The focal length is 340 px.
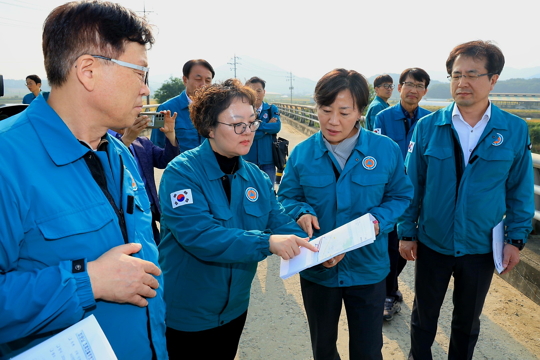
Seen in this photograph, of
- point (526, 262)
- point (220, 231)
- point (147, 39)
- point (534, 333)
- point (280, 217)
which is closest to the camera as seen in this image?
point (147, 39)

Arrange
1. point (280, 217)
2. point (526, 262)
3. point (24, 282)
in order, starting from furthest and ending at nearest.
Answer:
point (526, 262), point (280, 217), point (24, 282)

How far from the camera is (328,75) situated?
7.82ft

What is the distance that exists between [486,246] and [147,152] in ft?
9.96

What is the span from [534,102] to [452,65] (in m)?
16.7

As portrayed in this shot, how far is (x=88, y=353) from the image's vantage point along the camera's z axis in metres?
1.03

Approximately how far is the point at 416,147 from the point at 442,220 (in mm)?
610

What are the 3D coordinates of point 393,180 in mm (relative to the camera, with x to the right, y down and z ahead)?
(860, 1, 2391)

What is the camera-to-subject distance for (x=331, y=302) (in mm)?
2297

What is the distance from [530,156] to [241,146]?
2.08m

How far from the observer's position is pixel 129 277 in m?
1.21

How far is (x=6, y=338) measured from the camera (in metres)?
1.05

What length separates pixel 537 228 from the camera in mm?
4352

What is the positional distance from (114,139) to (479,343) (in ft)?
11.0

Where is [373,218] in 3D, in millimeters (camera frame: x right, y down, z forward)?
(626, 236, 2088)

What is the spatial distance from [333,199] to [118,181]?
1382 mm

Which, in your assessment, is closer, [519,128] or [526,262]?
[519,128]

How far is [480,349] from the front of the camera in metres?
2.96

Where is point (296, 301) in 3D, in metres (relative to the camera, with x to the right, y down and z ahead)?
(0.29, 1.34, 3.79)

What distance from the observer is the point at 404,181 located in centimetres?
238

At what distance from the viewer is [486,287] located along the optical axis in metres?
2.53

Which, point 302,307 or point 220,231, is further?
point 302,307

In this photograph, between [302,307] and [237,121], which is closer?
[237,121]
